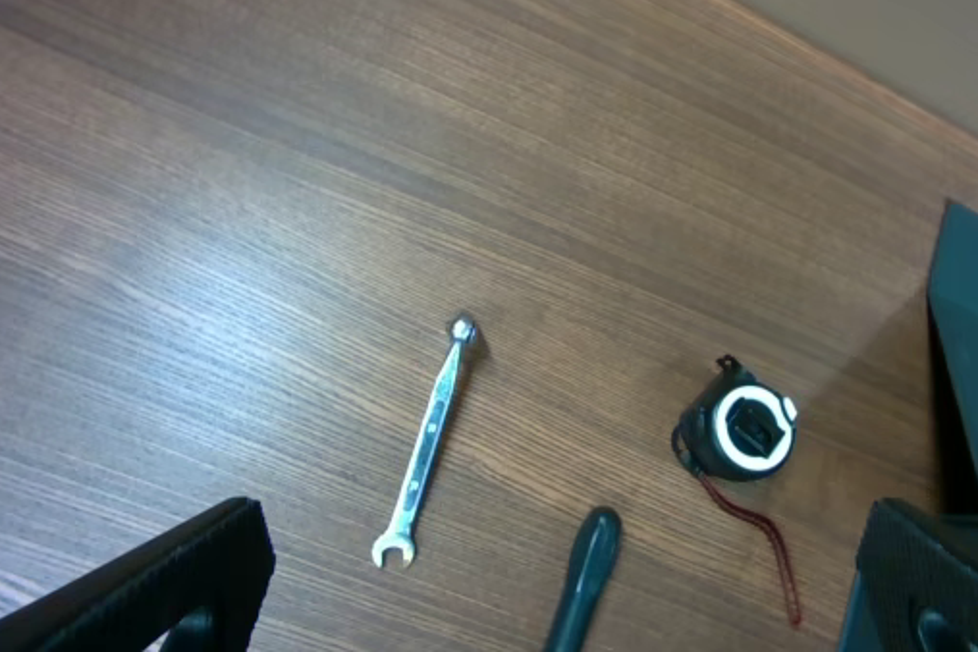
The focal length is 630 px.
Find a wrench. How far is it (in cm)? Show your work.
Pixel: (463, 330)
Endpoints: (395, 546), (473, 321)
Apparent size = sqrt((473 - 395)**2 + (546 - 321)**2) = 238 px
Actual size ~ 11.9 cm
Distance = focal length * actual size / apparent size = 630 * 11.9 / 238 = 31.5 cm
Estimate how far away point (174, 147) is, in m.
0.335
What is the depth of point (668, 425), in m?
0.357
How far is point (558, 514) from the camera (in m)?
0.329
